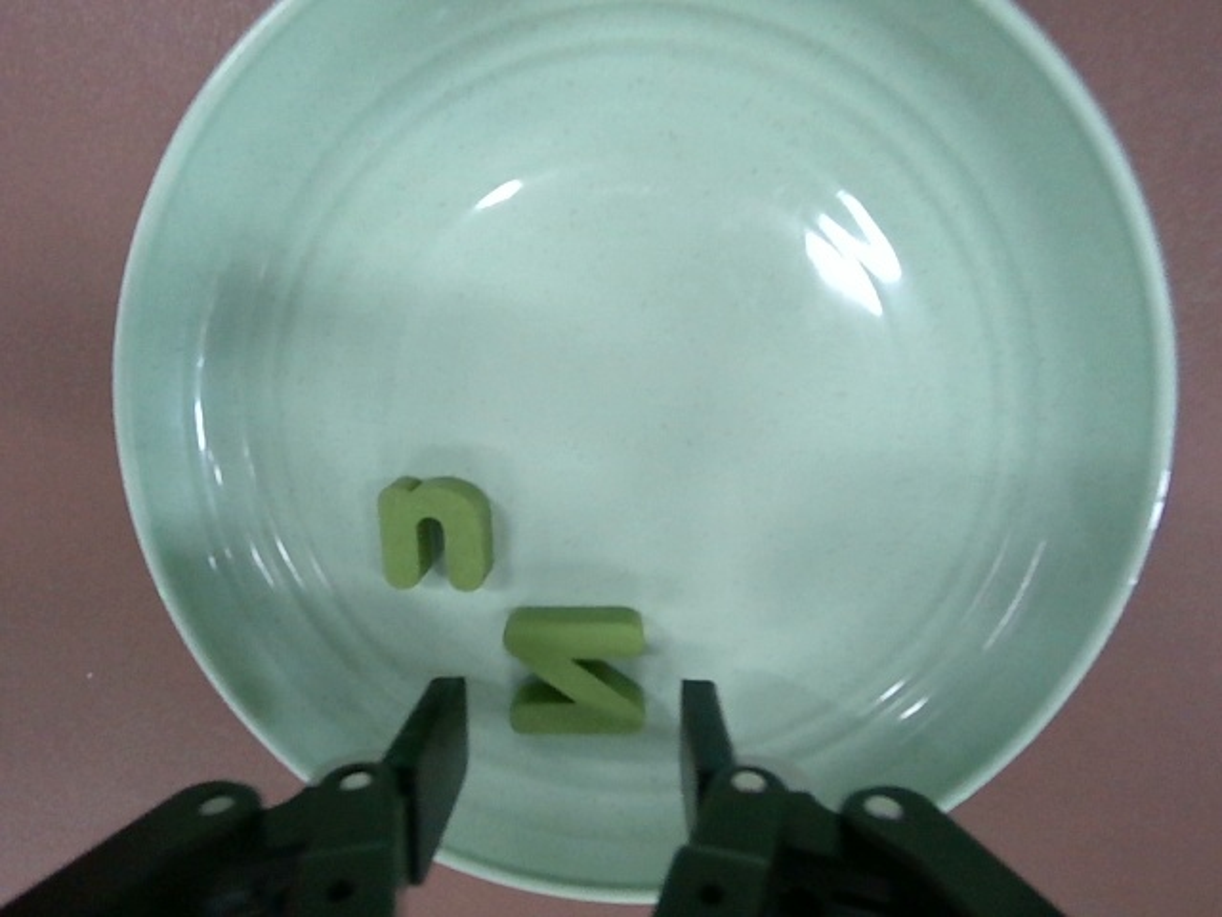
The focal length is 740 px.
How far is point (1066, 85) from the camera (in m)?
0.118
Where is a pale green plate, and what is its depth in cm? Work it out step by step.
Position in the image: (1072, 251)
Opposite edges: (121, 458), (1171, 458)
Span in the image = 1171 − 121 = 1050 px
Real span ≈ 19.6 cm
Depth = focal length × real span / span in the image = 740 × 19.6 / 1050 = 13.8 cm
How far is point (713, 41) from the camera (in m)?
0.138
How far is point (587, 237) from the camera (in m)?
0.151
